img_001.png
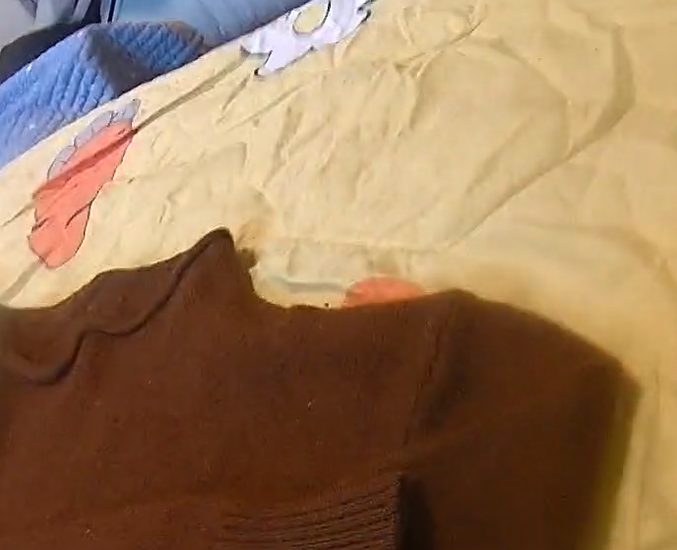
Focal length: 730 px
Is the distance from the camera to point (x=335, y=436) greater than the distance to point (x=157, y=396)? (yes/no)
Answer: No.
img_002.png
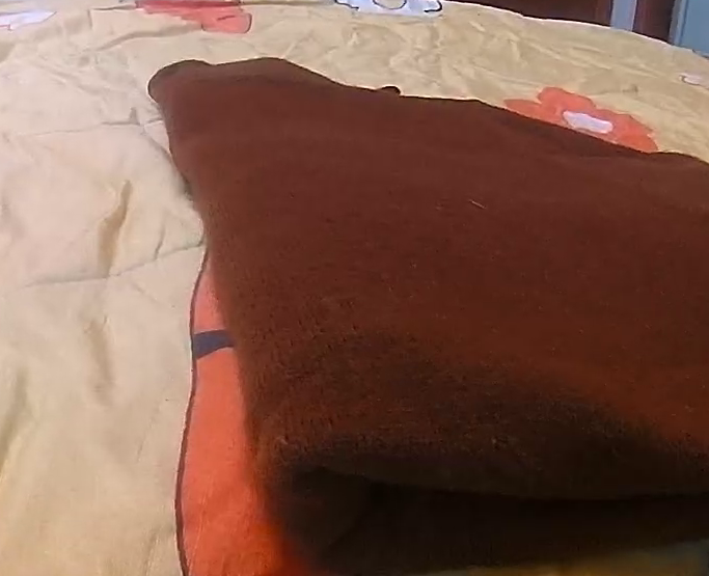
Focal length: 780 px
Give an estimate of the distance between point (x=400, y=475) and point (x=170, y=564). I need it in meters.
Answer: 0.050
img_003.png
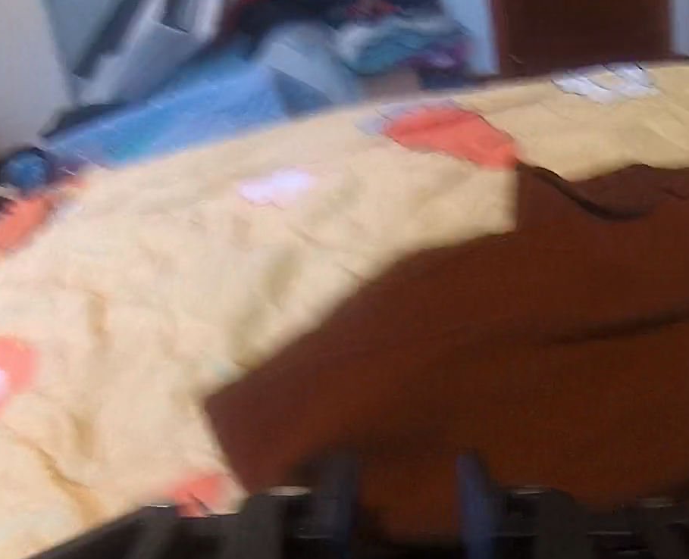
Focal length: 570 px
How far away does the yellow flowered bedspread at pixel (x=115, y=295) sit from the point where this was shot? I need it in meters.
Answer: 0.348
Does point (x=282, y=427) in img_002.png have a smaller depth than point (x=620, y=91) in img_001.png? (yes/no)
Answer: Yes.
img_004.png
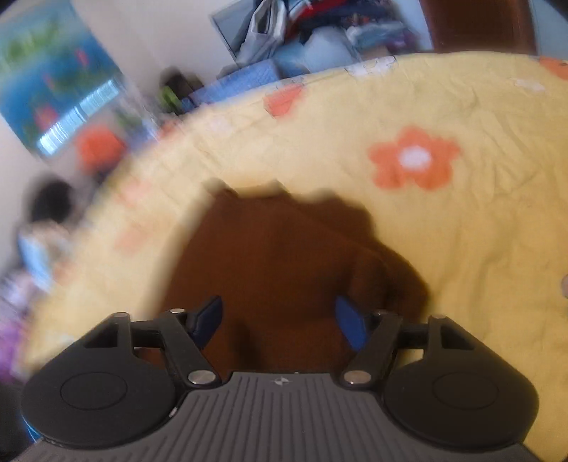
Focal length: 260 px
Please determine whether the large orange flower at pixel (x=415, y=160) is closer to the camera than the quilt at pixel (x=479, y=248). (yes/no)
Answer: No.
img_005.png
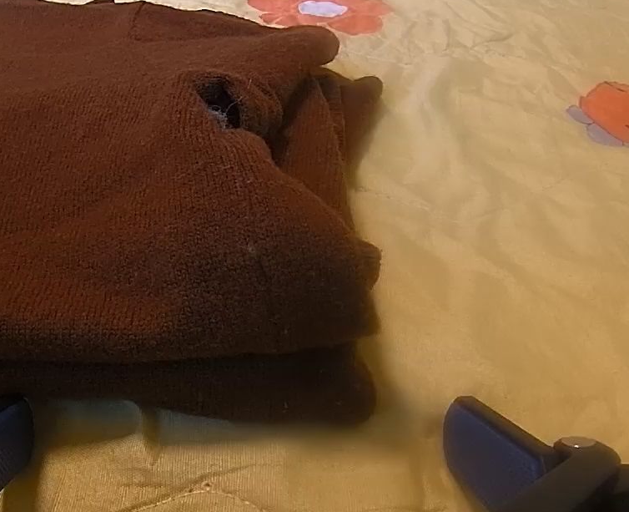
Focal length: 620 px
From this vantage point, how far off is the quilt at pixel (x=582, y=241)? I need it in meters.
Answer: 0.216
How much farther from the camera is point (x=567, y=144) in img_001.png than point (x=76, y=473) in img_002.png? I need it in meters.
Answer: 0.085
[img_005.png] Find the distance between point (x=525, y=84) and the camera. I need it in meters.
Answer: 0.326
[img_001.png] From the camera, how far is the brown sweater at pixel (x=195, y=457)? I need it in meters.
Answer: 0.232
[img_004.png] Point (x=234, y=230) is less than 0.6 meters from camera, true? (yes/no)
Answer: Yes.
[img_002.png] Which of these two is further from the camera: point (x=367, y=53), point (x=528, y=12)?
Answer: point (x=528, y=12)
